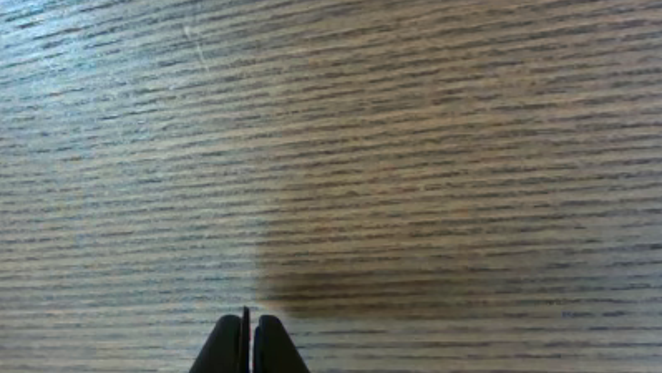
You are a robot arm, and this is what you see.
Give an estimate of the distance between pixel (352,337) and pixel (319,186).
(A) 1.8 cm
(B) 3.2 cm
(B)
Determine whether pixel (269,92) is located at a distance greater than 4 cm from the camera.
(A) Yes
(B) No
(A)
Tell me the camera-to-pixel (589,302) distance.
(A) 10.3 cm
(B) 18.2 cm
(A)
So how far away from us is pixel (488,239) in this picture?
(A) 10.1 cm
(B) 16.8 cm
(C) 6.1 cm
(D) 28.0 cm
(A)
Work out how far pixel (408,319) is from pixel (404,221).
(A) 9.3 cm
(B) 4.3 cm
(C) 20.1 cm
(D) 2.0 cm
(D)
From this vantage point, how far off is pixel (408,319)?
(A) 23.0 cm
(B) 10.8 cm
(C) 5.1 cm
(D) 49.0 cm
(B)
